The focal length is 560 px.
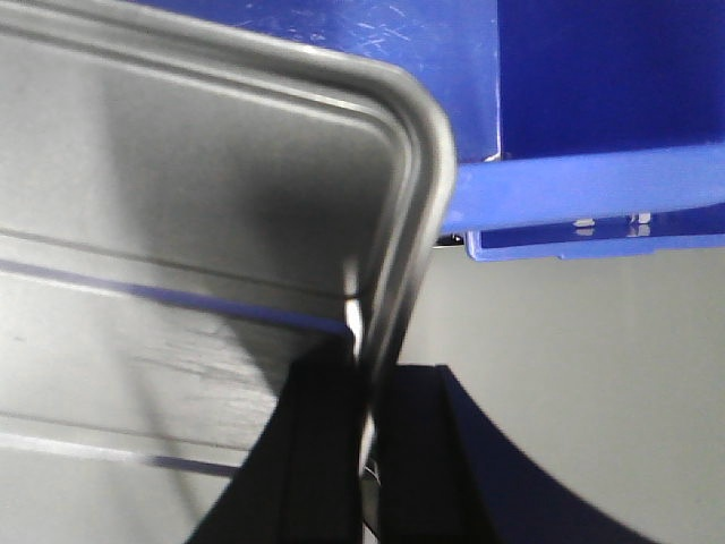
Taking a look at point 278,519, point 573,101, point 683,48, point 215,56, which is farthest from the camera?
point 573,101

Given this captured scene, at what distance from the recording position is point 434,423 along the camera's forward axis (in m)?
0.09

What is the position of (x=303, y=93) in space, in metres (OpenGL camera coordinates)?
(-0.010, 0.028, -0.097)

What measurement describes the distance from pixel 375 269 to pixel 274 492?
4.9cm

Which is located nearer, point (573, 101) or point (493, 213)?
point (493, 213)

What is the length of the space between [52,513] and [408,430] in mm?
103

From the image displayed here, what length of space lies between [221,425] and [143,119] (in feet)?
0.23

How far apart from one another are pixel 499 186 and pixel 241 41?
0.288 feet

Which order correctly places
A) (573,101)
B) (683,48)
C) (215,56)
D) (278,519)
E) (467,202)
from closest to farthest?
(278,519), (215,56), (467,202), (683,48), (573,101)

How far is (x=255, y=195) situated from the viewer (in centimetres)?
10.5

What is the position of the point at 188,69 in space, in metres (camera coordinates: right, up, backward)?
(-0.030, 0.032, -0.097)

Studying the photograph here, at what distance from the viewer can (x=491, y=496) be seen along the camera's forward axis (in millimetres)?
67

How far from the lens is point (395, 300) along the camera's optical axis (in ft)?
0.34

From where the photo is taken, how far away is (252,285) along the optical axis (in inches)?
4.37

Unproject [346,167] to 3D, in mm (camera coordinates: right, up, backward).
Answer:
(-3, 16, -101)

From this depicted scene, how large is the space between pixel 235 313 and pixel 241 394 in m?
0.02

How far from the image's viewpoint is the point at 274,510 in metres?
0.07

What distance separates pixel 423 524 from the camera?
0.227ft

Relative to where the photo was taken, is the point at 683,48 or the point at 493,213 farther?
the point at 683,48

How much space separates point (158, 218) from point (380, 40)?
0.25 meters

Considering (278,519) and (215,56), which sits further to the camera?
(215,56)

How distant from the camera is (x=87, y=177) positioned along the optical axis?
4.12 inches

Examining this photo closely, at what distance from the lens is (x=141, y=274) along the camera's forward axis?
0.11 m
